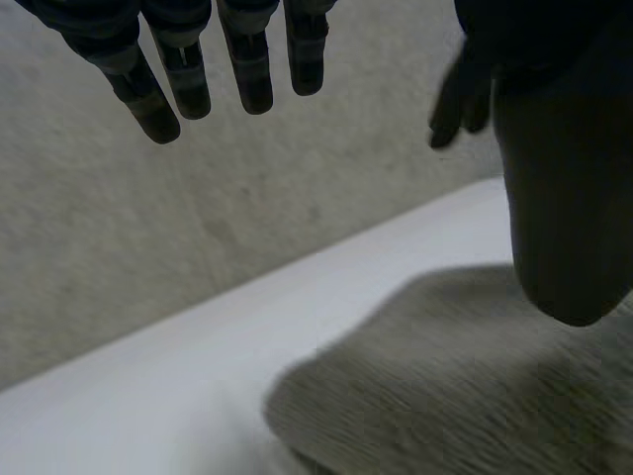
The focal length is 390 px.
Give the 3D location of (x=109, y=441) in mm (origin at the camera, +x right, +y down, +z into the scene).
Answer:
(-167, 161, 308)

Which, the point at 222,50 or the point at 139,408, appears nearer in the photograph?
the point at 139,408

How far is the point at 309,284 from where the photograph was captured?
0.555 metres

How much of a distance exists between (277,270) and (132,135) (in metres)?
0.321

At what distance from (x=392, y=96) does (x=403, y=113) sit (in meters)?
0.043

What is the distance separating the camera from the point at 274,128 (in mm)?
699

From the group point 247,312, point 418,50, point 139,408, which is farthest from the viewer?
point 418,50

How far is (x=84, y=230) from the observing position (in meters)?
0.571

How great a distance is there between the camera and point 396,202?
827 mm

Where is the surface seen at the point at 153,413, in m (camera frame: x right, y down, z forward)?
(-0.140, 0.148, 0.330)

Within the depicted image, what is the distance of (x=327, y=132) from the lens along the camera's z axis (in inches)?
29.45

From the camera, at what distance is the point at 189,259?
0.641 meters

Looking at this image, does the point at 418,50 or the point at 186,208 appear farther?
the point at 418,50

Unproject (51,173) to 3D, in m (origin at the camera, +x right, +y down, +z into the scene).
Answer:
(-0.380, -0.096, 0.550)

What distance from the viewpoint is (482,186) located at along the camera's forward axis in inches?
33.75

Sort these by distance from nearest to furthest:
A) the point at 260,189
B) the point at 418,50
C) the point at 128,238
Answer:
the point at 128,238 < the point at 260,189 < the point at 418,50

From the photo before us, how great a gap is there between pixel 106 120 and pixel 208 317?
1.089 ft

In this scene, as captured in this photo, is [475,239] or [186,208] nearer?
[475,239]

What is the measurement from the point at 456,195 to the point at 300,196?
1.168 ft

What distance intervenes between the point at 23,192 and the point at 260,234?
1.154 ft

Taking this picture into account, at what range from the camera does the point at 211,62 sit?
64.5 centimetres

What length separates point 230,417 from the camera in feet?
0.945

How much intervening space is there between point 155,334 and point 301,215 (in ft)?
1.060
